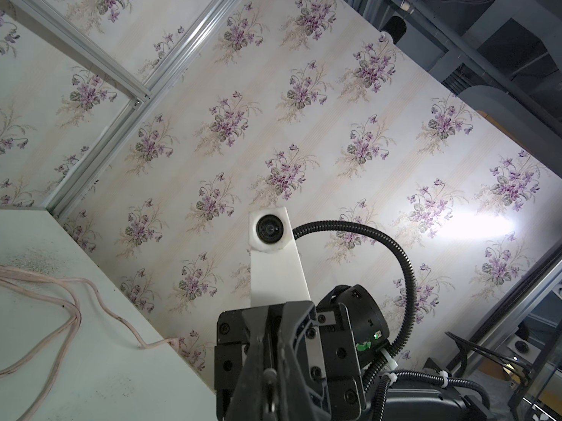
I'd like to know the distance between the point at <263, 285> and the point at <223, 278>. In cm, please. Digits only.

54.7

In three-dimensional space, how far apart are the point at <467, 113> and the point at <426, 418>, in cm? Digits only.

67.6

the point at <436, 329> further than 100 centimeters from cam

nope

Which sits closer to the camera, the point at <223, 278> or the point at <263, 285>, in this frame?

point at <263, 285>

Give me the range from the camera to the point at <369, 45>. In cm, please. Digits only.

70.0

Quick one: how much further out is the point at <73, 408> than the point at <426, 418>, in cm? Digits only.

6.7

